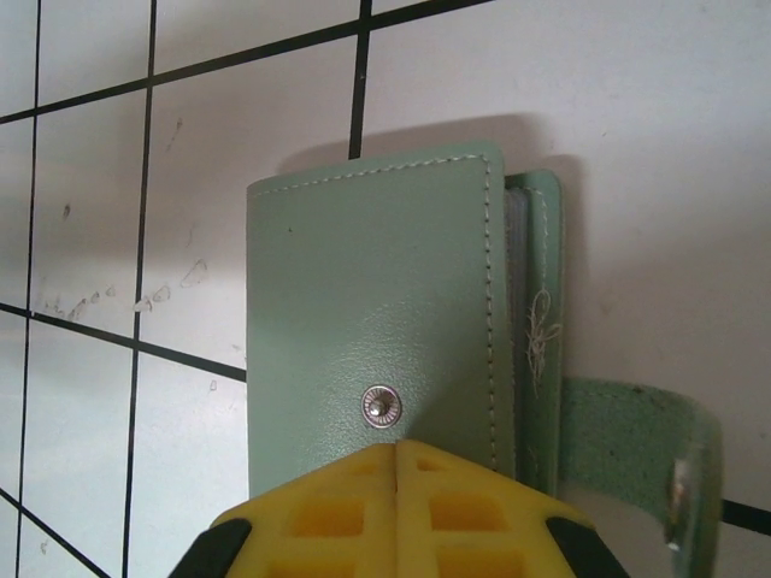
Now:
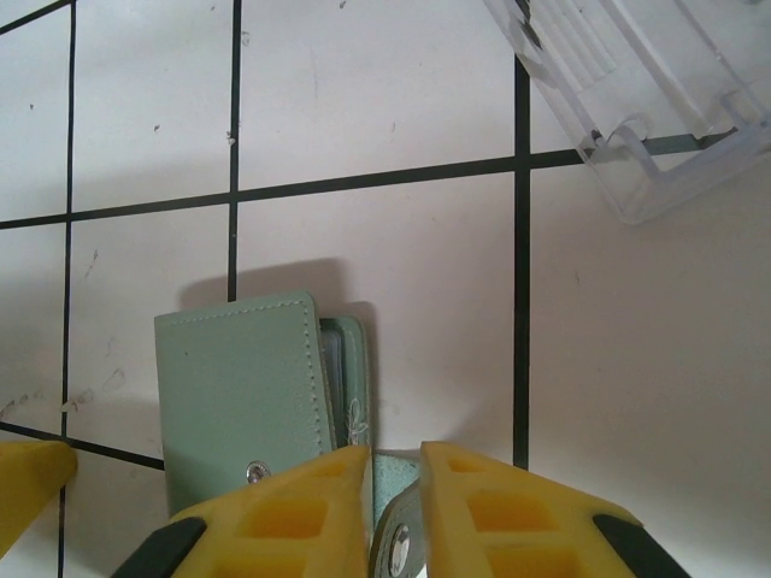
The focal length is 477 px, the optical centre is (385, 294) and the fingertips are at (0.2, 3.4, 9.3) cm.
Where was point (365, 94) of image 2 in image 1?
out of view
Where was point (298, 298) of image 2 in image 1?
[476, 150]
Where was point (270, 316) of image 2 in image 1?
[427, 176]
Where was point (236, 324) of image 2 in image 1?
[371, 188]
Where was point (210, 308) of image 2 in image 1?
[330, 168]
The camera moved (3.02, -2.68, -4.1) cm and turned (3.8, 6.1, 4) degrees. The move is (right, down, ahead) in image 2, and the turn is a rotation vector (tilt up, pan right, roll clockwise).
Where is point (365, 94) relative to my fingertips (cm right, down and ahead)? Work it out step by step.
Same point in image 1: out of view, so can't triangulate
Depth by eye ≈ 14.4 cm
Right of the camera = (x - centre x) · depth / focal length = (365 - 385) · 14.4 / 477 = -0.6 cm
Down from the camera = (y - centre y) · depth / focal length = (94 - 294) · 14.4 / 477 = -6.0 cm
From the fingertips = (right, down, depth) - fingertips = (-0.6, -6.0, 14.4) - (0.2, 3.4, 9.3) = (-0.8, -9.4, 5.1) cm
Between the fingers? no
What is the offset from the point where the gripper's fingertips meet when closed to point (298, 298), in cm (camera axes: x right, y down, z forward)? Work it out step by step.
Same point in image 1: (476, 150)
Lens distortion: small
Corrected for the turn = (476, 150) rotated by (-3.8, -6.1, -4) degrees = (414, 182)
Parallax in x = 414 - 298 = 116 px
Pixels from centre = 414 - 385 = 29 px
Depth = (focal length · move right - pixels from centre · move ahead) / parallax = (477 · 3.02 - 29 · (-4.1)) / 116 = (1440.54 - (-118.9)) / 116 = 1559.44 / 116 = 13.4 cm
Right of the camera = (x - centre x) · depth / focal length = (298 - 385) · 13.4 / 477 = -2.4 cm
Down from the camera = (y - centre y) · depth / focal length = (298 - 294) · 13.4 / 477 = 0.1 cm
From the fingertips = (right, down, depth) - fingertips = (-2.4, 0.1, 13.4) - (0.2, 3.4, 9.3) = (-2.6, -3.3, 4.1) cm
Between the fingers? no
